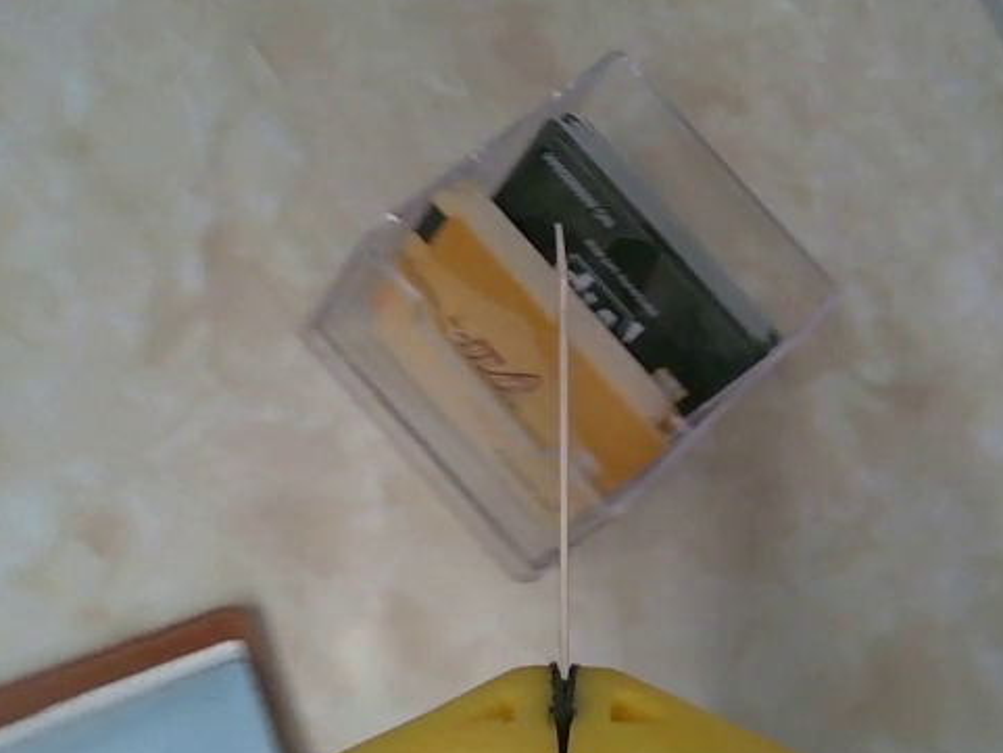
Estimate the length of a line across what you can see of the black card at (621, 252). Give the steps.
Physical span ≈ 8.7 cm
Edge pixels: (530, 150), (734, 378)
Span in the image = √((734 - 530)² + (378 - 150)²) = 306 px
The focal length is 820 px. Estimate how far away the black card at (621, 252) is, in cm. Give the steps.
Distance = focal length × physical span / span in the image = 820 × 8.7 / 306 = 23.3 cm
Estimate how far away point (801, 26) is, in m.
0.38
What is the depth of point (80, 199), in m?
0.25
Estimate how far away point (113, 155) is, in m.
0.25
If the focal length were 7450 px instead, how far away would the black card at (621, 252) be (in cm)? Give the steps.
Distance = focal length × physical span / span in the image = 7450 × 8.7 / 306 = 211.8 cm
